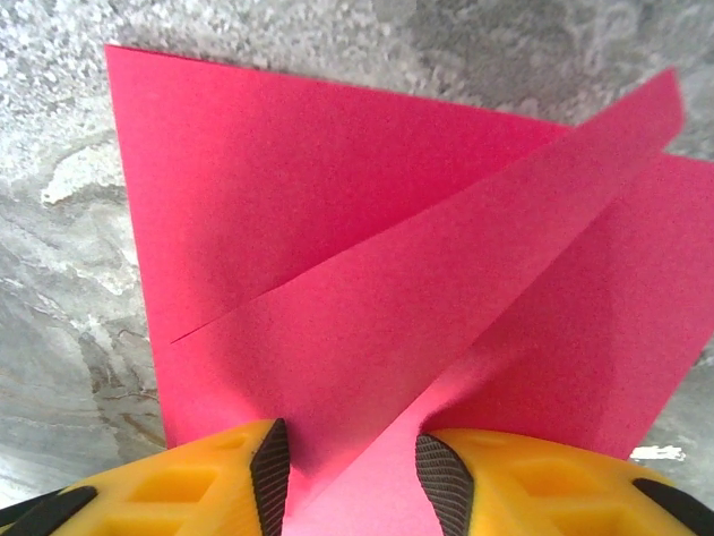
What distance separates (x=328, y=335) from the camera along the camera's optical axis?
0.079 meters

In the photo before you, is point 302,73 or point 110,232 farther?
point 110,232

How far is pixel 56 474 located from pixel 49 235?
0.099m

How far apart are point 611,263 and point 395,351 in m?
0.036

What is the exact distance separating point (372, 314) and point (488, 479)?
0.099 feet

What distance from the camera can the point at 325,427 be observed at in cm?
9.0

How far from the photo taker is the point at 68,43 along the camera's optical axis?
7.1 centimetres

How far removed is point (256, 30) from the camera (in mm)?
61

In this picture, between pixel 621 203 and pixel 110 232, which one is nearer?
pixel 621 203

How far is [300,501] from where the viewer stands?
10.8cm

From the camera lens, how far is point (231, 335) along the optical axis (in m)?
0.088

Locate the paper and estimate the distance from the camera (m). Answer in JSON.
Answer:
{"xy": [369, 257], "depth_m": 0.070}

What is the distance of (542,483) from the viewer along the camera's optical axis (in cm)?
7.2

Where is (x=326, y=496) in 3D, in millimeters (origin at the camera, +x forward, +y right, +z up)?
(106, -7, -55)

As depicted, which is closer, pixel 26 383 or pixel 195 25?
pixel 195 25

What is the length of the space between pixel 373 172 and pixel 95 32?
0.049m

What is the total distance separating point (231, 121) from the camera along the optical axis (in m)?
0.067

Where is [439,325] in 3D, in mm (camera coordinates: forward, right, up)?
(72, 13, -9)
